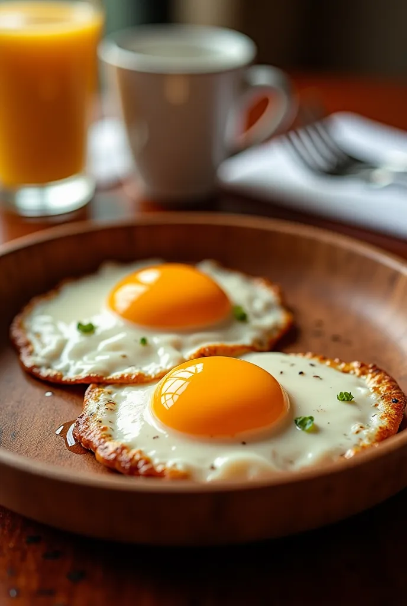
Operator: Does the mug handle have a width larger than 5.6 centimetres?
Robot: no
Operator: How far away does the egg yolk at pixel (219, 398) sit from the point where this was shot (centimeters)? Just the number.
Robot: 36.9
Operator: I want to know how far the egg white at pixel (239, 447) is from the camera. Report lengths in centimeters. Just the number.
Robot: 36.0
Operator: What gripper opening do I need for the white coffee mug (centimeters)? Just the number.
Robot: 8.0
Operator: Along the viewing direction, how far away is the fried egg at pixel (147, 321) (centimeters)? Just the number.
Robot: 42.4
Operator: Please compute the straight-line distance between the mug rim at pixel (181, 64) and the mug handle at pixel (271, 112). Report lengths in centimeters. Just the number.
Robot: 7.7
